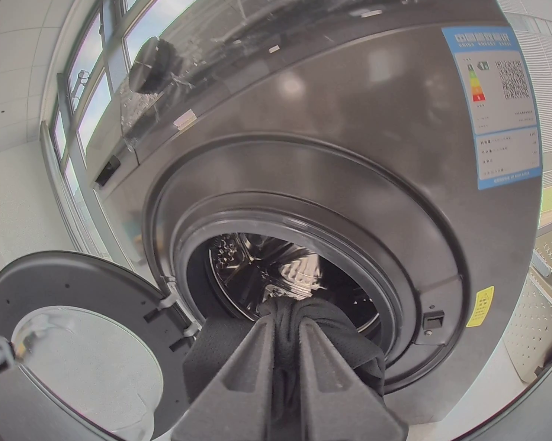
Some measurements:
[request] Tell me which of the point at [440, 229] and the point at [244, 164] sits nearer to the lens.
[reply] The point at [440, 229].
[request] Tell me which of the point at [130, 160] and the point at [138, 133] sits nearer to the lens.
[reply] The point at [138, 133].
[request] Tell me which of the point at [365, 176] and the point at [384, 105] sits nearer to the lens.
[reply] The point at [384, 105].
